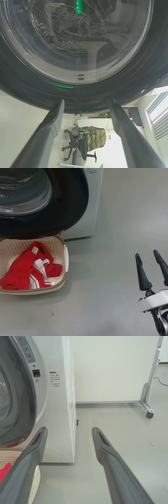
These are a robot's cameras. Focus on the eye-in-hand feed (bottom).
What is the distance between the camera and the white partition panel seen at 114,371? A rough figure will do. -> About 0.92 meters.
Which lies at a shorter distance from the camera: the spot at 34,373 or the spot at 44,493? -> The spot at 34,373.
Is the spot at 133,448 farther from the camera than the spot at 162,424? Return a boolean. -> False
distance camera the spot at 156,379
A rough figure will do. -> About 1.84 meters.
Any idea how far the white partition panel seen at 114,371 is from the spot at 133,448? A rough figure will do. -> About 0.57 meters.
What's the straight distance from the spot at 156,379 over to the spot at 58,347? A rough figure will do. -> About 1.93 meters.
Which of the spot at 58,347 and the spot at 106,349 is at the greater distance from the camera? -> The spot at 106,349.
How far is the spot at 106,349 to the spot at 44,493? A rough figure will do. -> About 0.94 meters.
